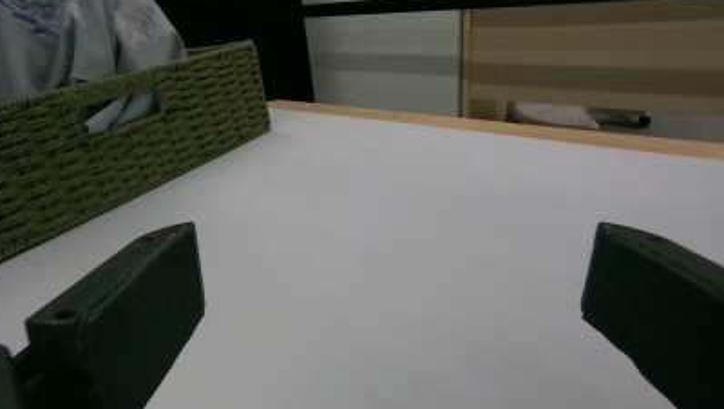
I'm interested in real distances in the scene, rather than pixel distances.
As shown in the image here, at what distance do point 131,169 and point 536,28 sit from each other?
1.343m

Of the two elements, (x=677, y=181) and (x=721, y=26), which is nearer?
(x=677, y=181)

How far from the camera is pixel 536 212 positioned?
312 mm

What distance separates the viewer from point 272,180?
41.6 centimetres

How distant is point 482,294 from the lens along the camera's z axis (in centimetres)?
24.3

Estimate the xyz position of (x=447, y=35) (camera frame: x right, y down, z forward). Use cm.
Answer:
(32.2, -63.5, 148.4)

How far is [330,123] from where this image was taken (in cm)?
55.4

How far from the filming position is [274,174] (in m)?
0.427

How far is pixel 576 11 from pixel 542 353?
135.2 cm

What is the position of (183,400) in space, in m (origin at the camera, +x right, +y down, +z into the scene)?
(-0.092, 0.101, 0.198)

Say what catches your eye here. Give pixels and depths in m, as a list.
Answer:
- basket (82, 163): 0.369 m

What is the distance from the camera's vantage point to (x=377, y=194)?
1.194 feet

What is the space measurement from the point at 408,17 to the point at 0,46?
4.608ft

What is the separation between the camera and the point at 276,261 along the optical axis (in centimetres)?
29.3

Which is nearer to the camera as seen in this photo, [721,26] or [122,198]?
[122,198]

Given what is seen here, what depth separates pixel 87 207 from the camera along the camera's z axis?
37.8 centimetres

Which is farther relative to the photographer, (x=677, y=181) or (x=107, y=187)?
(x=107, y=187)
